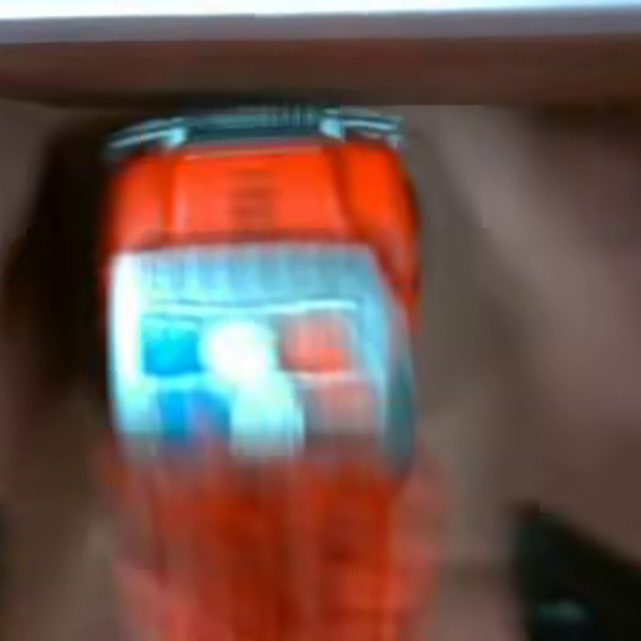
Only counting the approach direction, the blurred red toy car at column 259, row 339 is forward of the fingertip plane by 0.5 inches.
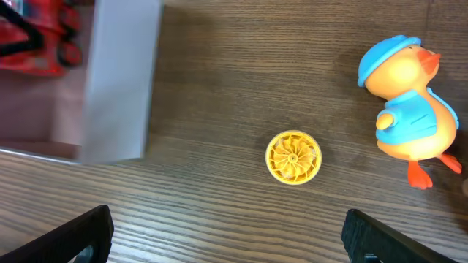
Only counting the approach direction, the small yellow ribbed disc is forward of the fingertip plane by 4.7 inches.
